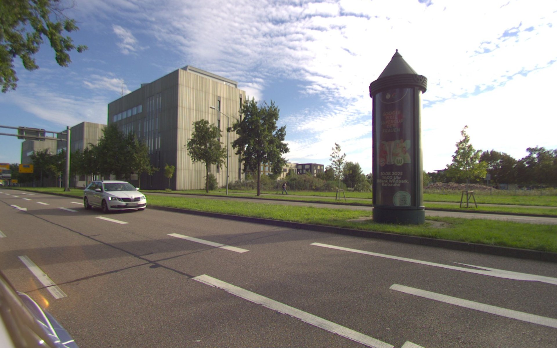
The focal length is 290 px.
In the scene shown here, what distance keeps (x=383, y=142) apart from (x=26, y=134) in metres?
35.4

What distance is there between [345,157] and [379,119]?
52.7 feet

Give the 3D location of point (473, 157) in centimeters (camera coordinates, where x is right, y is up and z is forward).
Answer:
(1265, 98, 1837)

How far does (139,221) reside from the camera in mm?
10456

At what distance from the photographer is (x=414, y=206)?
329 inches

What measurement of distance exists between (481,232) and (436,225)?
76.5 inches

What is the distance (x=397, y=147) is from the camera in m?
8.55

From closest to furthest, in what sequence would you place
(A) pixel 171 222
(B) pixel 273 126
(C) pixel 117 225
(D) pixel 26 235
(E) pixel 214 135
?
(D) pixel 26 235 → (C) pixel 117 225 → (A) pixel 171 222 → (B) pixel 273 126 → (E) pixel 214 135

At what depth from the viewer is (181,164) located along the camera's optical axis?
188 ft

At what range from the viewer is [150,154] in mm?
64065

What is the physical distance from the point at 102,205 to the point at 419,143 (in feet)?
43.2

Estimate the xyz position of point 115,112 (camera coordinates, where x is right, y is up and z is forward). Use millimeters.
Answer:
(-43308, 16080, 78680)

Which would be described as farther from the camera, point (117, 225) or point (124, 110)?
point (124, 110)

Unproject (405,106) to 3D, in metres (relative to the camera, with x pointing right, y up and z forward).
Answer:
(3.88, 1.90, 8.53)

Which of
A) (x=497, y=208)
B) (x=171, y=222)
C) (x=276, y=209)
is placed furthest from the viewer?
(x=497, y=208)

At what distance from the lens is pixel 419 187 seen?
843 centimetres

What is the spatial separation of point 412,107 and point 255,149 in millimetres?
21905

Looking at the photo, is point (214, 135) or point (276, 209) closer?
point (276, 209)

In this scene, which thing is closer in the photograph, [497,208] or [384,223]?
[384,223]

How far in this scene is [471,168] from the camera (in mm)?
18828

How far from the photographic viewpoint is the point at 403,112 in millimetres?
8538

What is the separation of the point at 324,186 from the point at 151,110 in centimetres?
4146

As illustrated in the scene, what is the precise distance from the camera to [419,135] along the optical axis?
8.47 m
